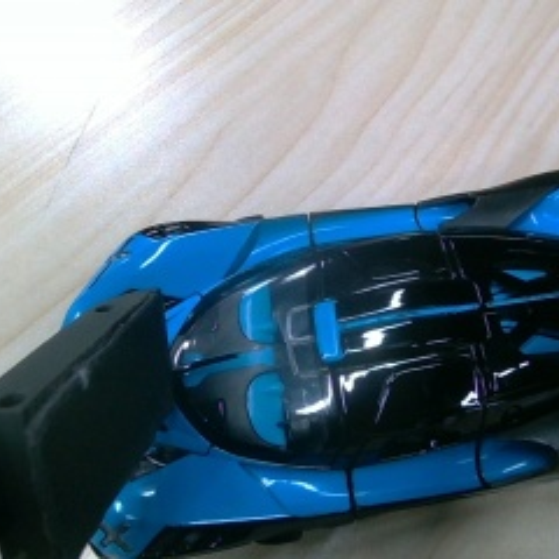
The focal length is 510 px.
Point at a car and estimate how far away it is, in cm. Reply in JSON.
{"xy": [394, 334], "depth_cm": 9.2}
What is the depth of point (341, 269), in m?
0.100
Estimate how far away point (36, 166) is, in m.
0.148
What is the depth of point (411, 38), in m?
0.173
